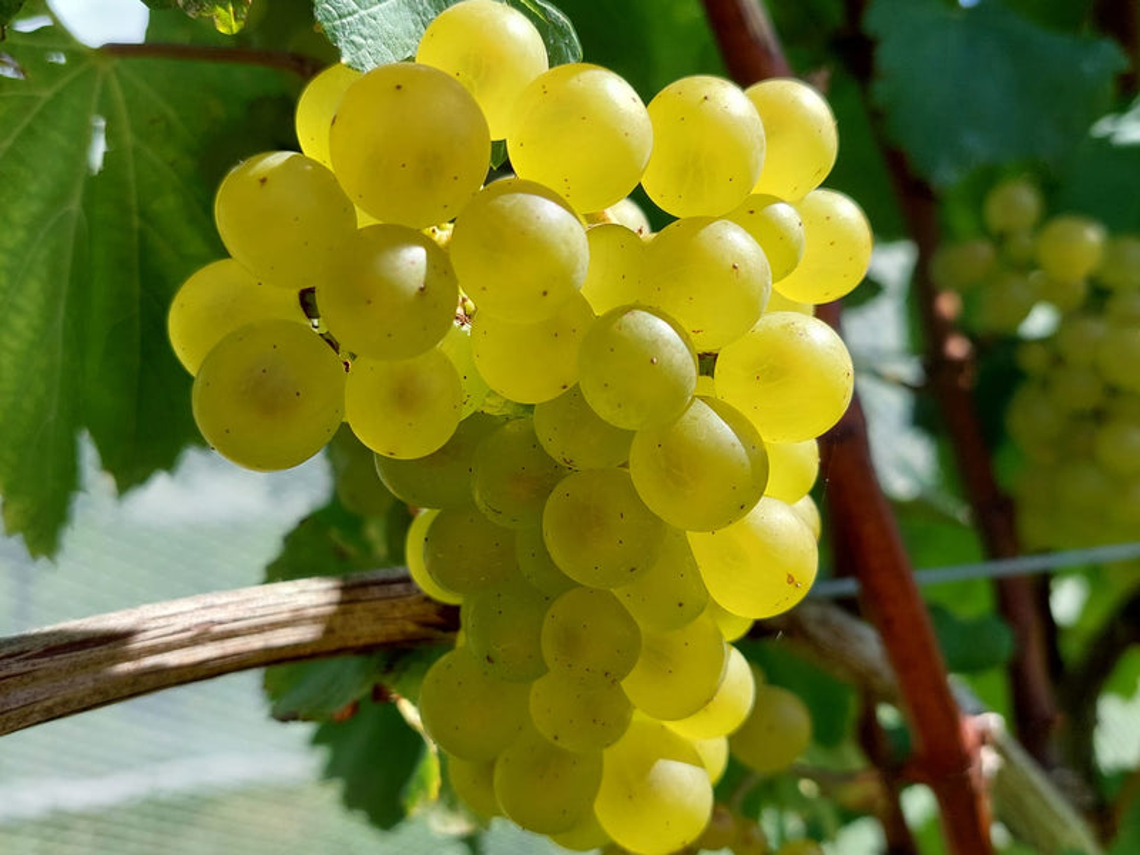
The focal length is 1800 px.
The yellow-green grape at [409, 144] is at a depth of fifteen centimetres.
